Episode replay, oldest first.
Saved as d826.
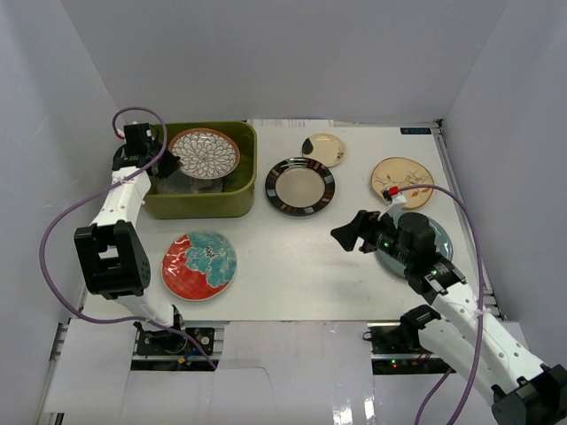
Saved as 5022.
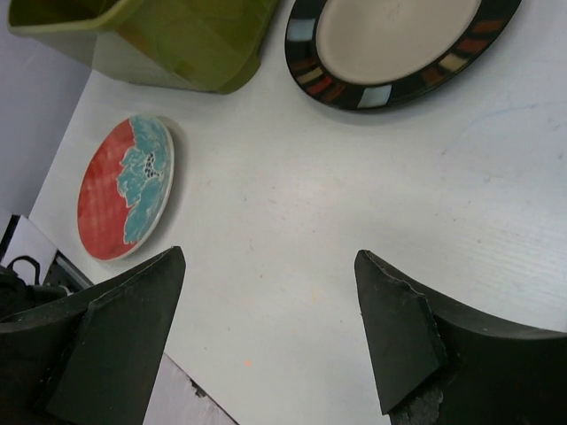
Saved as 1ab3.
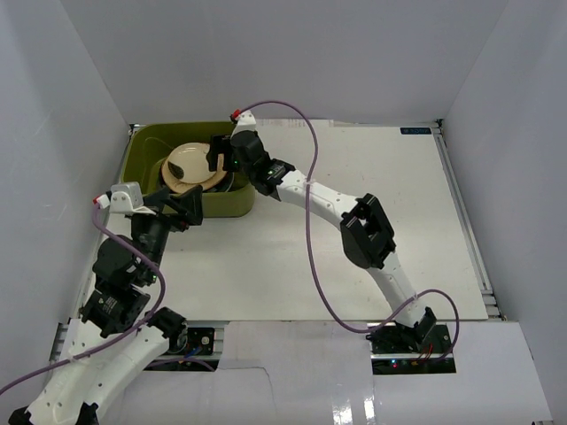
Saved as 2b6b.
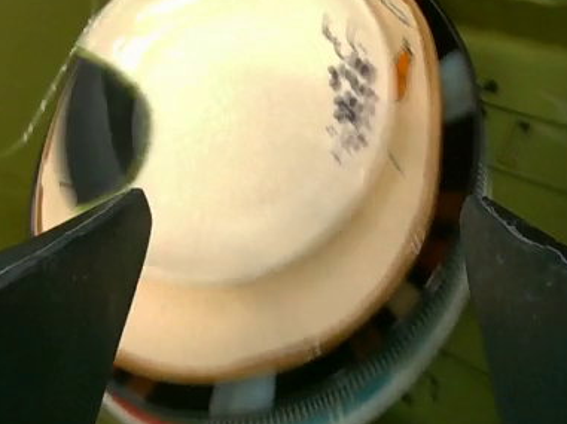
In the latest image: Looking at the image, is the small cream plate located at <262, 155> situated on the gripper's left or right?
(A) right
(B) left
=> B
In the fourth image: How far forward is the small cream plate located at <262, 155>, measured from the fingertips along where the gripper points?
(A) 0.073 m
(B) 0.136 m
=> A
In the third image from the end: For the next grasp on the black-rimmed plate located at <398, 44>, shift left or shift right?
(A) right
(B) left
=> A
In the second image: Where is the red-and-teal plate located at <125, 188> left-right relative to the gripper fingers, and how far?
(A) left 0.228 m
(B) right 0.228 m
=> A
